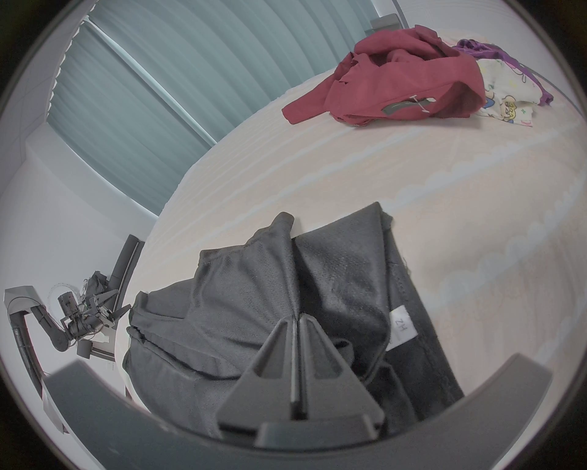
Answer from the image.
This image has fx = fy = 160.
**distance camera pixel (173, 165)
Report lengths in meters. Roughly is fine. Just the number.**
1.45

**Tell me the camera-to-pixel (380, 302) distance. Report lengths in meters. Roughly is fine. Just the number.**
0.08

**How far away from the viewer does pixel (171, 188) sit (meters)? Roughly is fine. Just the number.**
1.69

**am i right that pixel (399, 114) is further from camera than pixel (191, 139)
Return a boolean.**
false

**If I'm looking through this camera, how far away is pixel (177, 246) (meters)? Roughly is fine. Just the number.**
0.33

